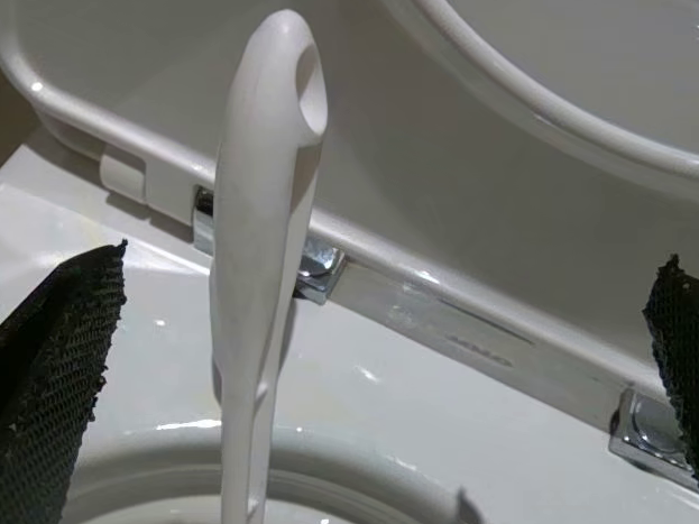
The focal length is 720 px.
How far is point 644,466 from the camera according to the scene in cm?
26.0

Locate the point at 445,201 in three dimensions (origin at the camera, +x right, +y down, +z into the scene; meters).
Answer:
(0.029, -0.018, 0.223)

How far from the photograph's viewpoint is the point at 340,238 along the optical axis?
0.25 m

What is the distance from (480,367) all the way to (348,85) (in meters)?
0.12

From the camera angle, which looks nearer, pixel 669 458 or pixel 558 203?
pixel 558 203

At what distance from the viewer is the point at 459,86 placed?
19.3 centimetres

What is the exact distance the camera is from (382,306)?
26.7 centimetres

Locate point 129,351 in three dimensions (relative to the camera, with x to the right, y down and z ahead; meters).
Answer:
(-0.080, 0.032, 0.257)

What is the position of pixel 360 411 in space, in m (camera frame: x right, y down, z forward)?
(0.004, 0.054, 0.258)

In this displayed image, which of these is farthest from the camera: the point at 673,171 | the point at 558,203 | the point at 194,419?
the point at 194,419

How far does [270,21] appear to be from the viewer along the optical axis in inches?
6.87

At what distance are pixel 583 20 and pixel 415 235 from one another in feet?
0.27

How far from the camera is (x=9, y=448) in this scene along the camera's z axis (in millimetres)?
78

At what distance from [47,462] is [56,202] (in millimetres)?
218

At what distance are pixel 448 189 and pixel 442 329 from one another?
0.06m

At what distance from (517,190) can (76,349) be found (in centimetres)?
14.3

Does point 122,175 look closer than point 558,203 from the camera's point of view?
No

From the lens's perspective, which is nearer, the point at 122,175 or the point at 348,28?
the point at 348,28

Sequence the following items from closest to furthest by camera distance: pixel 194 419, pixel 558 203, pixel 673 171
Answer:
pixel 673 171 → pixel 558 203 → pixel 194 419

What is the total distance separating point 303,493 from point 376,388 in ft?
0.19

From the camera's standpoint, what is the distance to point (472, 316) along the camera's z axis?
0.812ft

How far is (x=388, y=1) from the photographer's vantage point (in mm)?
182

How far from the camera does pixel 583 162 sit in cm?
19.4
